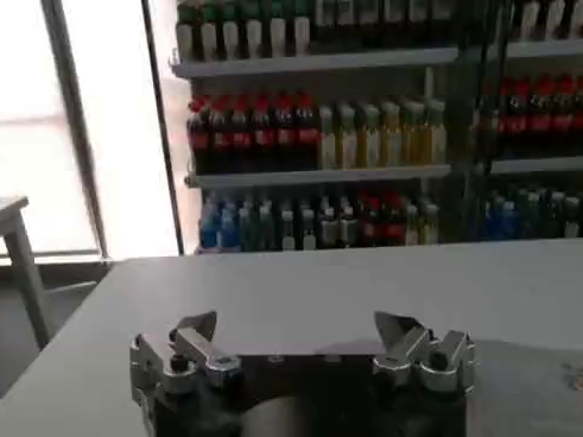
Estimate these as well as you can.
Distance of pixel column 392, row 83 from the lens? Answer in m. 1.585 m
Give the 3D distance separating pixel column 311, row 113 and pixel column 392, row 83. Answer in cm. 49.0 cm
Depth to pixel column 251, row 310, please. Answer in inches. 18.2 in
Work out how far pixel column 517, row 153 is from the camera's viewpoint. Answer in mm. 1344 mm
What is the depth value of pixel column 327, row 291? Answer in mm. 496 mm
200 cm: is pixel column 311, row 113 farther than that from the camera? nope
